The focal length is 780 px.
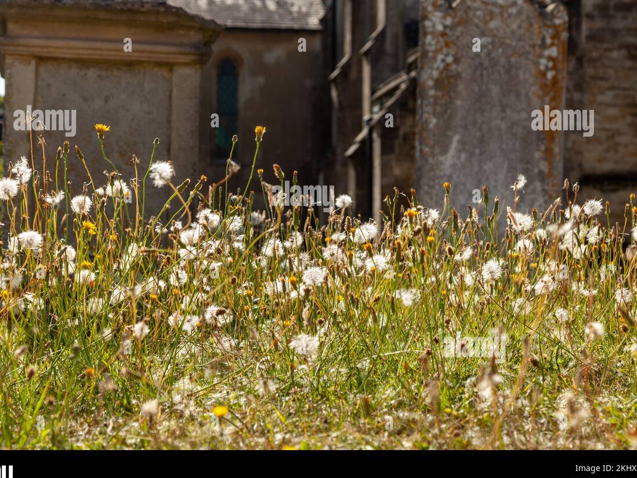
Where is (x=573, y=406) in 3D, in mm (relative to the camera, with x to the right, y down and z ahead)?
(678, 444, 2097)

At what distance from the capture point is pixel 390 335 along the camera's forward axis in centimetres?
341

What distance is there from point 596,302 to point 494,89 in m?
4.42

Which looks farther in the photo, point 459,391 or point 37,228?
point 37,228

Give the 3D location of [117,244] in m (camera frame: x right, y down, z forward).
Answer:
(-0.95, 0.03, 3.66)

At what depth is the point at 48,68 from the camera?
5.40m

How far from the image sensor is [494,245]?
3918mm

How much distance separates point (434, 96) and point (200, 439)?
5.91 metres

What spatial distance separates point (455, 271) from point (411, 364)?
0.84 meters

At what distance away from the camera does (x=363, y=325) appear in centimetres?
321

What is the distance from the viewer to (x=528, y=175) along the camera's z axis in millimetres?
7806

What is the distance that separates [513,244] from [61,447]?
7.42 feet

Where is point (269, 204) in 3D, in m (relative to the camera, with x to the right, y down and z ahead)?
(-0.23, -0.16, 3.65)

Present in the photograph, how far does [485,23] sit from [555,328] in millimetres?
4950

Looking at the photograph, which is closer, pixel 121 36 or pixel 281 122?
pixel 121 36

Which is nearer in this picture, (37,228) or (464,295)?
(464,295)

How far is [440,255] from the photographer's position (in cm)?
482

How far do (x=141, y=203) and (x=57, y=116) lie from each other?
33.6 inches

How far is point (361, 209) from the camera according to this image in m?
14.5

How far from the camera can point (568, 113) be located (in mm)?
11676

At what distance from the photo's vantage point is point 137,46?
5411 mm
